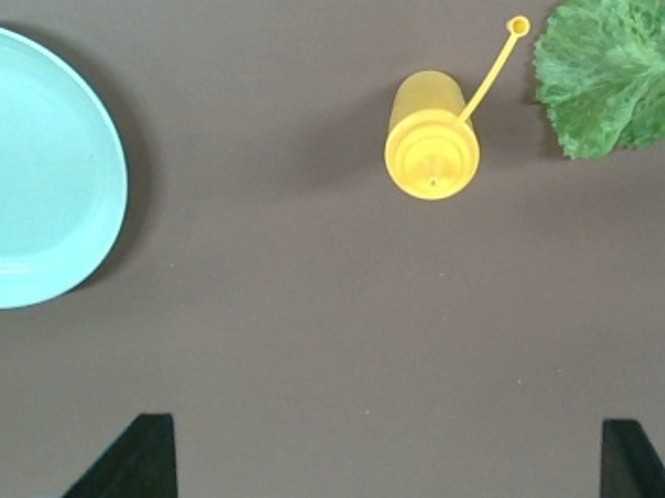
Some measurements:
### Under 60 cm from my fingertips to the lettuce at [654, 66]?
Yes

